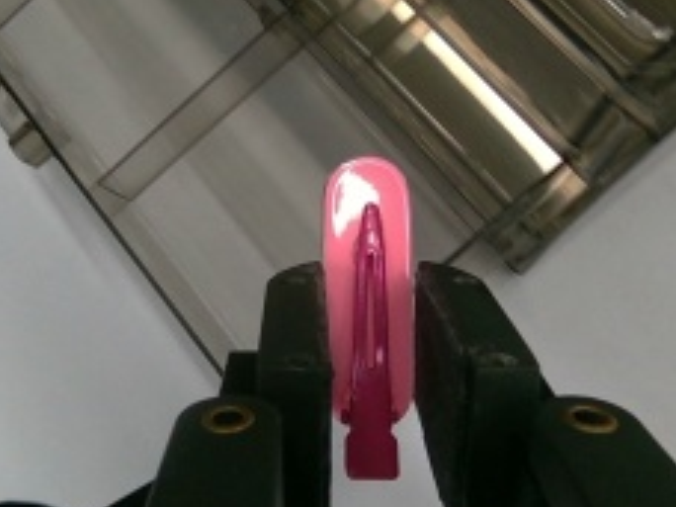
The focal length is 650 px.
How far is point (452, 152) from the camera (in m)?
0.198
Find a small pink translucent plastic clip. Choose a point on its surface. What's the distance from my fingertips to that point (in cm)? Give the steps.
Where the fingertips would meet: at (370, 321), depth ≈ 11.2 cm
Small pink translucent plastic clip: at (366, 191), depth ≈ 9.6 cm
Forward = object depth - fingertip depth = 9.6 - 11.2 = -1.6 cm
Right of the fingertips ≈ -0.2 cm
Down from the fingertips ≈ -2.0 cm
Total distance = sqrt(forward^2 + right^2 + down^2) = sqrt((-1.6)^2 + (-0.2)^2 + (-2.0)^2) = 2.6 cm
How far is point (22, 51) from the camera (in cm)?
22.6
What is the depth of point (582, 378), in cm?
18.2
